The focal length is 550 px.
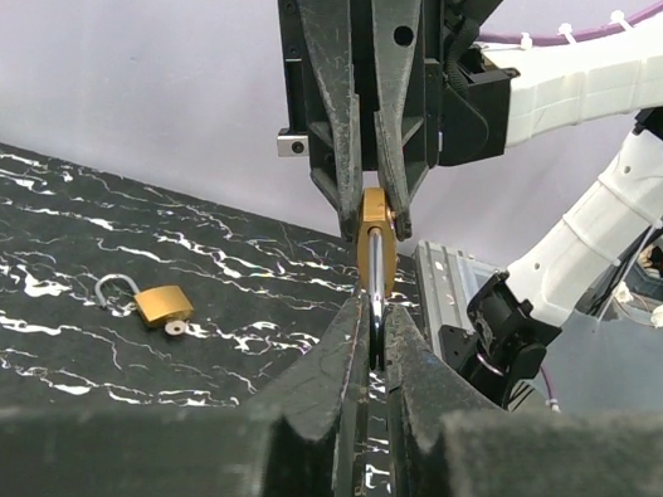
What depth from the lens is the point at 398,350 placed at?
0.342 feet

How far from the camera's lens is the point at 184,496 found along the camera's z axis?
0.104ft

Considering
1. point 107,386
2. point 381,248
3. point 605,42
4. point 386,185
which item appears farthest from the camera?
point 107,386

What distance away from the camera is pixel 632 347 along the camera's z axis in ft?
2.597

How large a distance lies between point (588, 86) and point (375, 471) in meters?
0.372

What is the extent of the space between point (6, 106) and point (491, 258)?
2.368ft

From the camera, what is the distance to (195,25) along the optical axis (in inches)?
26.67

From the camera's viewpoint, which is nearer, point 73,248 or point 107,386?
point 107,386

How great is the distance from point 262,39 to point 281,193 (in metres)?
0.211

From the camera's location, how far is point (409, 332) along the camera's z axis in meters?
0.114

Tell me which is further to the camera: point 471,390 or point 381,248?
point 381,248

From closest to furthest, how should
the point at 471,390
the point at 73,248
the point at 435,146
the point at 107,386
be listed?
the point at 471,390 < the point at 435,146 < the point at 107,386 < the point at 73,248

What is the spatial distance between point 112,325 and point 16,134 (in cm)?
37.2

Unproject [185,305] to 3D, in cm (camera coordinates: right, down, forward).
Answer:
(-14.8, 5.8, 57.6)

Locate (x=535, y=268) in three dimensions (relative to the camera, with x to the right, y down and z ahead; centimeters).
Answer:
(19.8, 1.9, 51.0)

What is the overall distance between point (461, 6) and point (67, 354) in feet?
1.430

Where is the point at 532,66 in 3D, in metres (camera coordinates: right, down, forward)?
(0.133, -0.120, 0.347)

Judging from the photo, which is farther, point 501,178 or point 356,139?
point 501,178

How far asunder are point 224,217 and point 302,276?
14.2 cm

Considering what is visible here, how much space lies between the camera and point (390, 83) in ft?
0.664

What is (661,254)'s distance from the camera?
2.632 meters

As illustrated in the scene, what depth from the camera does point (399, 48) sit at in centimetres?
20.5

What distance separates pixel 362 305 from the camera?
0.138 metres
